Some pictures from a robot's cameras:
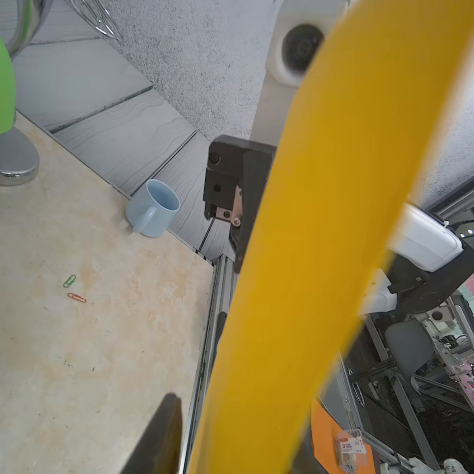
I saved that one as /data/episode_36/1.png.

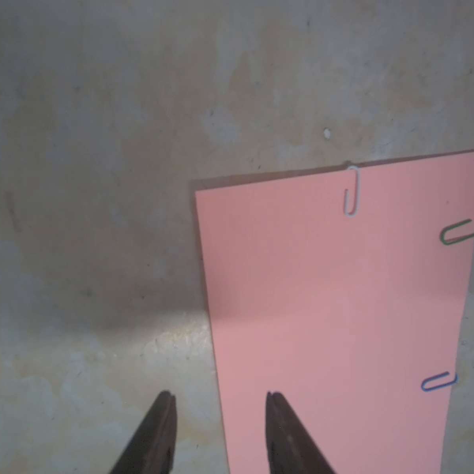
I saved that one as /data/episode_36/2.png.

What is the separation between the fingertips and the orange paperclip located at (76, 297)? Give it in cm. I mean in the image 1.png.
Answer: 38.2 centimeters
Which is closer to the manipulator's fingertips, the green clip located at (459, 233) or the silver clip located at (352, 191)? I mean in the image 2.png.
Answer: the silver clip
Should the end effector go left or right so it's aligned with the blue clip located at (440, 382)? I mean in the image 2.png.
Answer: right
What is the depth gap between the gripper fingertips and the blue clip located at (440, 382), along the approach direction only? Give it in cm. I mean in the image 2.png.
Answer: 4.9 centimeters
